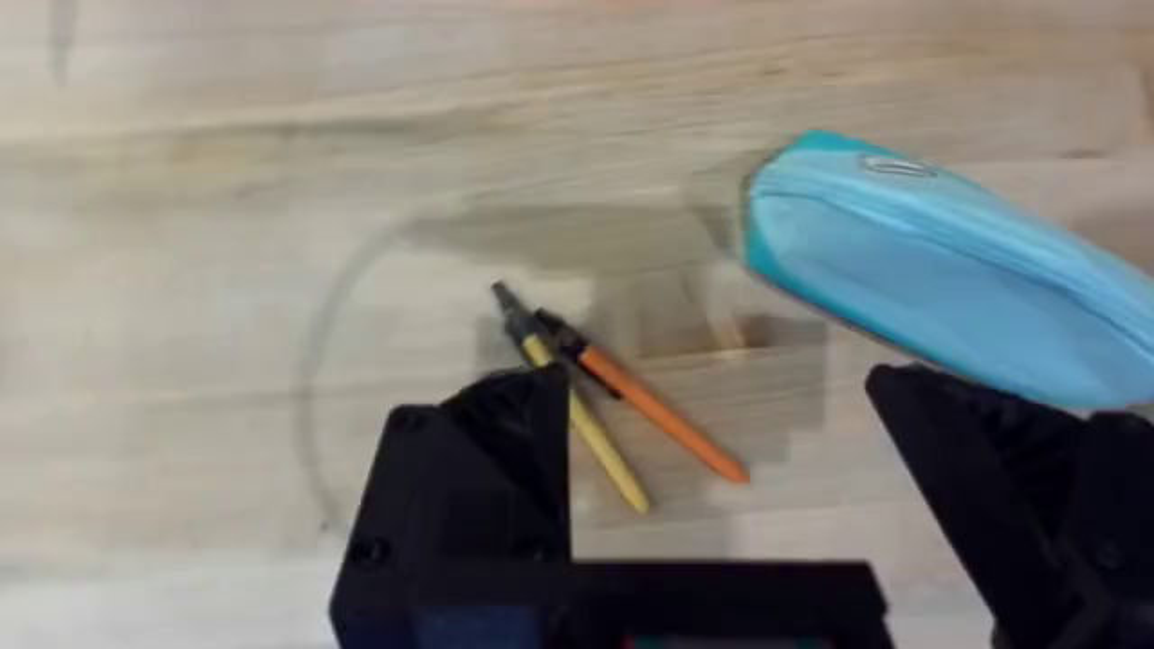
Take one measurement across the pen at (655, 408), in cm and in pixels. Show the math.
Real span ≈ 14.3 cm
Opposite edges: (536, 316), (748, 479)
Span in pixels = √((748 − 536)² + (479 − 316)²) = 267 px
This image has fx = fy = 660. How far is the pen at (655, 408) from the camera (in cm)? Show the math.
Depth = focal length × real span / span in pixels = 660 × 14.3 / 267 = 35.3 cm
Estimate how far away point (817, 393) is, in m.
0.358
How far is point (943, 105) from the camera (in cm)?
35.1
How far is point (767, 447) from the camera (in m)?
0.359
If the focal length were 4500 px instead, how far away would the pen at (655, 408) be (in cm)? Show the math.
Depth = focal length × real span / span in pixels = 4500 × 14.3 / 267 = 241.0 cm
